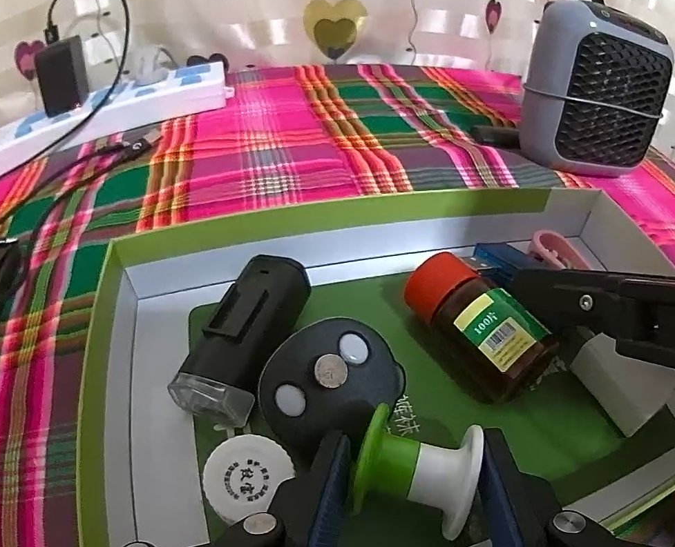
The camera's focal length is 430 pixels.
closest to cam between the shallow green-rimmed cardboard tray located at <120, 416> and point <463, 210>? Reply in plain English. The closer one is the shallow green-rimmed cardboard tray located at <120, 416>.
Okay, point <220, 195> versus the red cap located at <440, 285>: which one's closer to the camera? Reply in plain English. It looks like the red cap located at <440, 285> is nearer.
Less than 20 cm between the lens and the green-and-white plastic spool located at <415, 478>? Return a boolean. true
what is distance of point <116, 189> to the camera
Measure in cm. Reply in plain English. Approximately 24.8 cm.
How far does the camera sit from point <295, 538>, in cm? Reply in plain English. The camera is 7.0 cm from point <295, 538>.
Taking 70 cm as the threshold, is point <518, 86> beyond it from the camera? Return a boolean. false
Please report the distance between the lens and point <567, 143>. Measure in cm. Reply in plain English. That's 25.1 cm.
